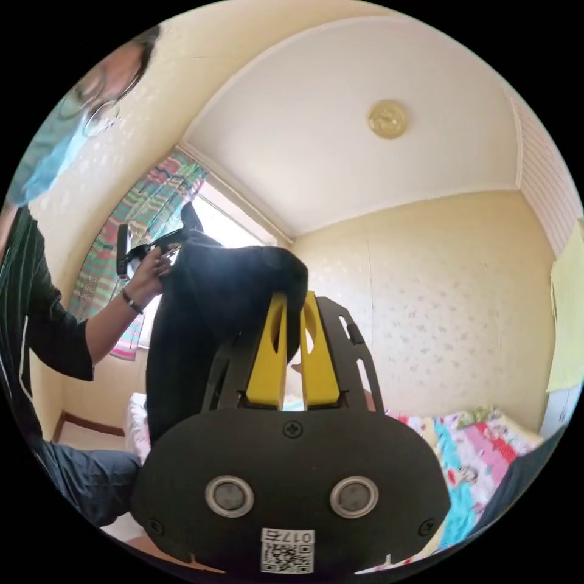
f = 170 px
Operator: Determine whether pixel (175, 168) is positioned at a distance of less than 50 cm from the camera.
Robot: No.
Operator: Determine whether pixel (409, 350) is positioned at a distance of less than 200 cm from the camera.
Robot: Yes.
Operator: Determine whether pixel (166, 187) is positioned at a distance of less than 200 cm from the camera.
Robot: Yes.
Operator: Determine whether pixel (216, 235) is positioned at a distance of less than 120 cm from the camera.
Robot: No.
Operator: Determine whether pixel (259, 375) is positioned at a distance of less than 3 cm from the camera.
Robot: No.
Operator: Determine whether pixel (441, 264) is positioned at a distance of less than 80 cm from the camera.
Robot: No.
